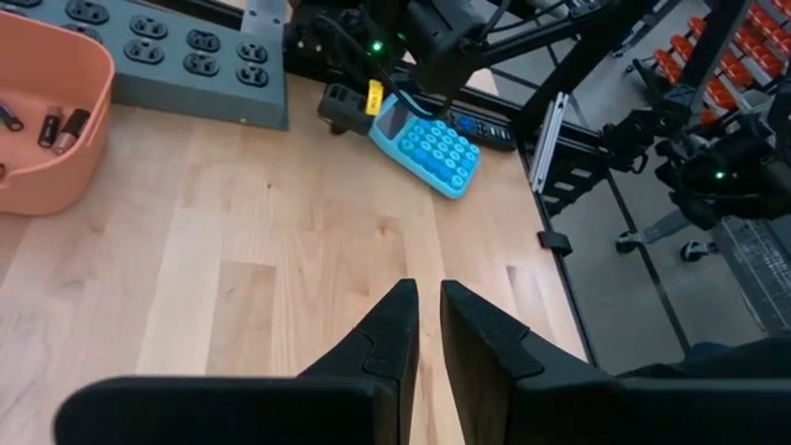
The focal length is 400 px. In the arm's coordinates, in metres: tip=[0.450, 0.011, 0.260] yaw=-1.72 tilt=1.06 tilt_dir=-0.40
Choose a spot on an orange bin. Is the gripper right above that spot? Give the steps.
Orange bin: at (58, 68)
Where the gripper would land: below the image
Offset right in the image: about -0.241 m
Offset up in the image: about 0.260 m
Image right, in the arm's axes = (cos(yaw), sin(yaw)) = (cos(-1.72), sin(-1.72)) = (-0.149, -0.989)
Image up, in the arm's axes = (-sin(yaw), cos(yaw)) = (0.989, -0.149)
Move = offset right * image right + offset up * image up = -0.241 * (-0.149, -0.989) + 0.260 * (0.989, -0.149) = (0.293, 0.200) m
Goal = tip + move = (0.450, 0.011) + (0.293, 0.200) = (0.743, 0.211) m
Distance to move = sqrt(0.293^2 + 0.200^2) = 0.355 m
Lined up (within 0.02 m)? 0.355 >= 0.02, so no
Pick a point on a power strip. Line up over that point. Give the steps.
Power strip: at (199, 69)
Where the gripper would land: below the image
Offset right in the image: about -0.148 m
Offset up in the image: about 0.326 m
Image right, in the arm's axes = (cos(yaw), sin(yaw)) = (cos(-1.72), sin(-1.72)) = (-0.149, -0.989)
Image up, in the arm's axes = (-sin(yaw), cos(yaw)) = (0.989, -0.149)
Move = offset right * image right + offset up * image up = -0.148 * (-0.149, -0.989) + 0.326 * (0.989, -0.149) = (0.344, 0.098) m
Goal = tip + move = (0.450, 0.011) + (0.344, 0.098) = (0.794, 0.109) m
Distance to move = sqrt(0.344^2 + 0.098^2) = 0.358 m
Lined up before moving (within 0.02 m)? 0.358 >= 0.02, so no
